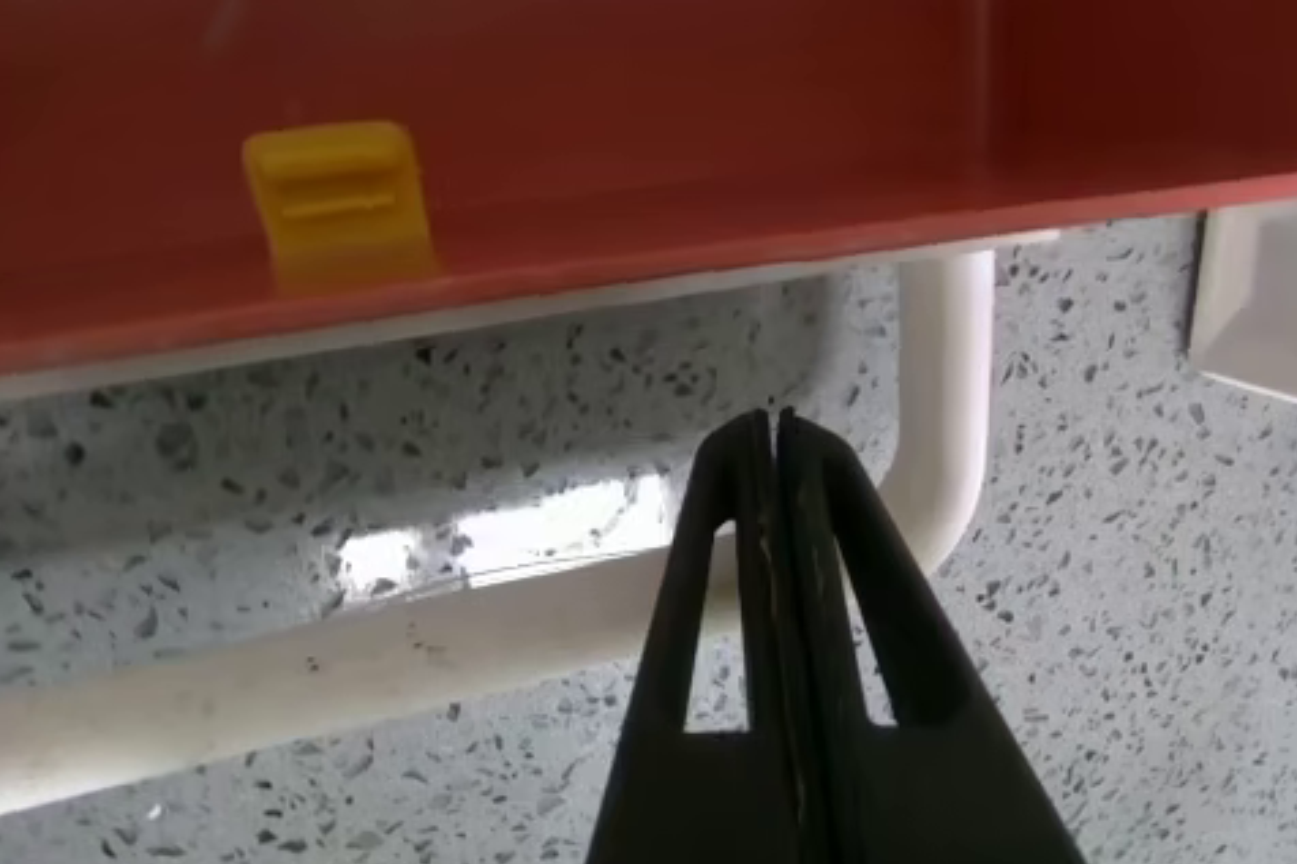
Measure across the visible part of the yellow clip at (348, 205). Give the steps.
True span ≈ 1.7 cm
Edge pixels: (264, 219), (422, 193)
Span in the image = sqrt((422 - 264)^2 + (219 - 193)^2) = 160 px
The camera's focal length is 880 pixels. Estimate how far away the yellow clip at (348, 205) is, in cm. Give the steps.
Depth = focal length * true span / span in the image = 880 * 1.7 / 160 = 9.3 cm
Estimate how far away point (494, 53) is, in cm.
12.1
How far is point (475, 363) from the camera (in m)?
0.14
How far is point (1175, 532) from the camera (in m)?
0.19
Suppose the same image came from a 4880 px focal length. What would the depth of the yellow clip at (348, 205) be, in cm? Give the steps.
Depth = focal length * true span / span in the image = 4880 * 1.7 / 160 = 51.9 cm
